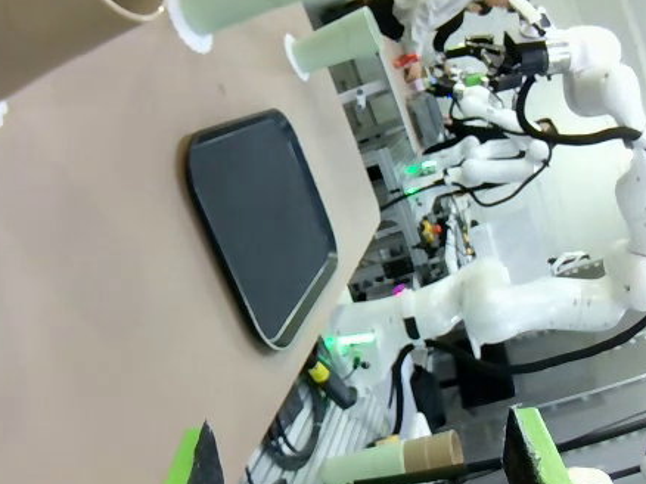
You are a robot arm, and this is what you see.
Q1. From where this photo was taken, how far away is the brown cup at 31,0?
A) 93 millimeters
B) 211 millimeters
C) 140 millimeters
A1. B) 211 millimeters

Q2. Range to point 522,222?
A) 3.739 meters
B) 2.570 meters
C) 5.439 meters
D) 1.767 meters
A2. B) 2.570 meters

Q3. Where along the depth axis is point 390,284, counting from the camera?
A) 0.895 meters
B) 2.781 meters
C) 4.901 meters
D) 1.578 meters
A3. B) 2.781 meters

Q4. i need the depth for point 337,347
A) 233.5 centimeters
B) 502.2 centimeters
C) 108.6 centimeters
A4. C) 108.6 centimeters

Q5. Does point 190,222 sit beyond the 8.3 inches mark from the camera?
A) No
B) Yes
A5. B) Yes

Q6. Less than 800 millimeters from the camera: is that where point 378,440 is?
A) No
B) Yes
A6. A) No

